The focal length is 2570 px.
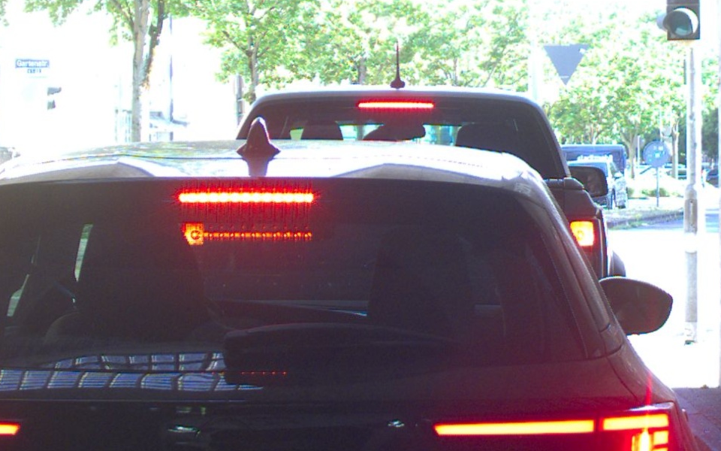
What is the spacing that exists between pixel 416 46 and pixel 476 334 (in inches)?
2943

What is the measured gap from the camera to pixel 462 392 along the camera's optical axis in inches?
175

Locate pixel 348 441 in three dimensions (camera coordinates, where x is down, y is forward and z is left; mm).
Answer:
(358, 4306, 21)

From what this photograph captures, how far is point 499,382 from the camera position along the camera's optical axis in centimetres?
449

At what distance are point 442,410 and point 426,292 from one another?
1.11 feet

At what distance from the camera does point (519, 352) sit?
453 cm

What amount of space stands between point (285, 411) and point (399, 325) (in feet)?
1.39

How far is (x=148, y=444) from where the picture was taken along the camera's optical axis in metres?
4.28

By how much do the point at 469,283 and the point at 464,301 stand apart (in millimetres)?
164

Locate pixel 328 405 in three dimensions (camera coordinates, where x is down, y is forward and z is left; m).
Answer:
(0.30, 4.35, 0.05)

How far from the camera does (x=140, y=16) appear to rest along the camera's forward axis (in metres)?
68.3

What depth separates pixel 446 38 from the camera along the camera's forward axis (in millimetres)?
77657

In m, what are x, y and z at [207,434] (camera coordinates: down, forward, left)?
(0.34, 4.30, 0.25)

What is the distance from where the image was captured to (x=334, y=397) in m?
4.46

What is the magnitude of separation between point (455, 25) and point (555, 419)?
2907 inches

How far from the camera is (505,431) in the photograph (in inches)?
171

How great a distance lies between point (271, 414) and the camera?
4.36m

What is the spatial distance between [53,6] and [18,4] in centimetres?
391
